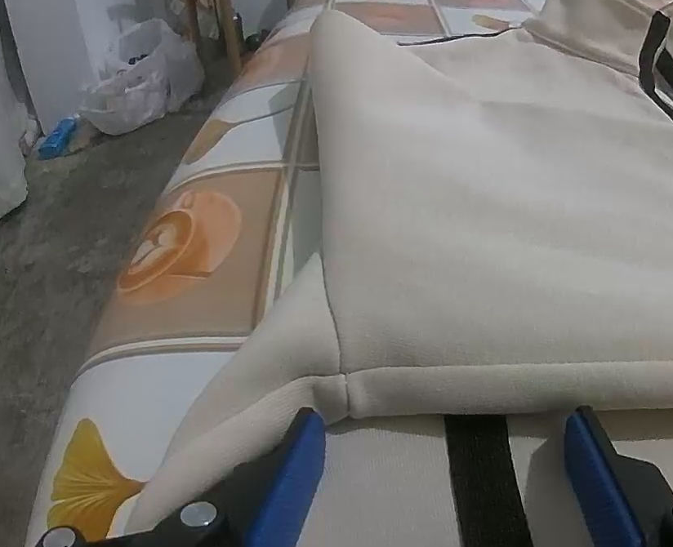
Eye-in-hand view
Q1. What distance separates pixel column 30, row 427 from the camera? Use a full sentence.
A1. Seen from the camera, pixel column 30, row 427 lies at a depth of 72.4 centimetres.

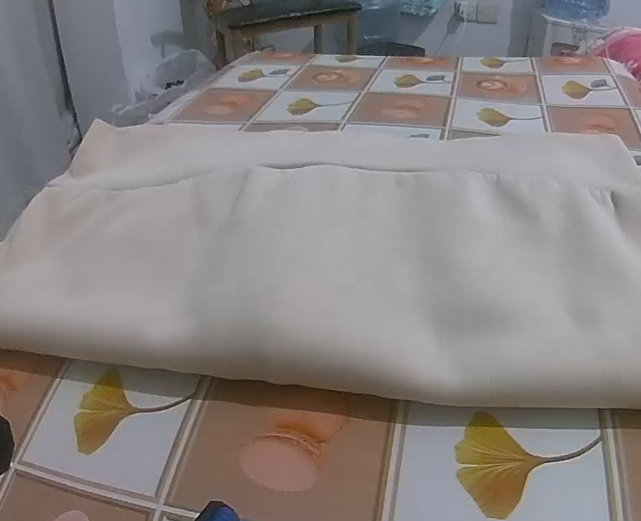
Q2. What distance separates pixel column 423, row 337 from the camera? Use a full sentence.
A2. Seen from the camera, pixel column 423, row 337 lies at a depth of 23.6 centimetres.

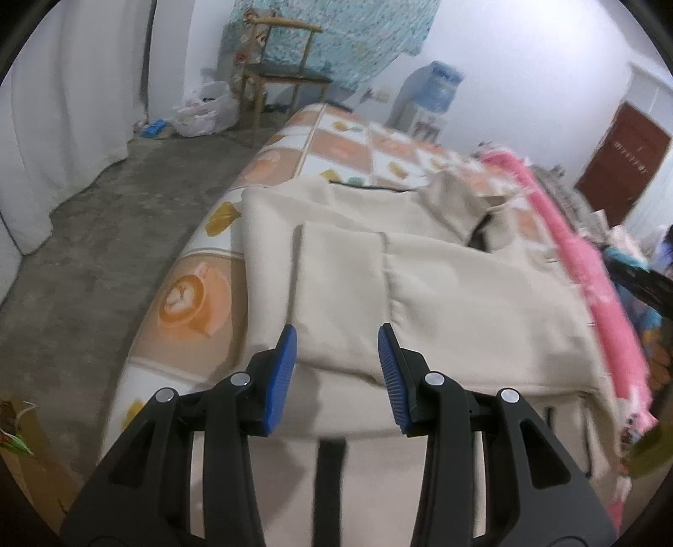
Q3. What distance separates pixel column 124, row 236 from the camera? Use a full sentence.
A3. Seen from the camera, pixel column 124, row 236 lies at a depth of 67.6 centimetres.

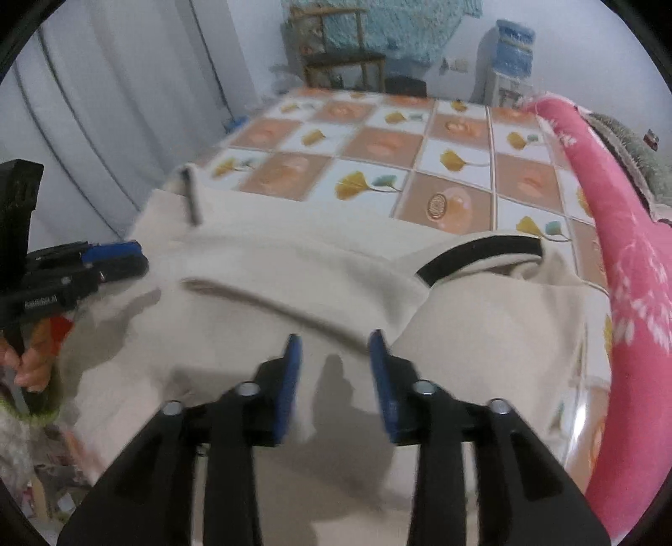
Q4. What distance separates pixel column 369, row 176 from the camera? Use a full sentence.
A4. Seen from the camera, pixel column 369, row 176 lies at a depth of 28.5 centimetres.

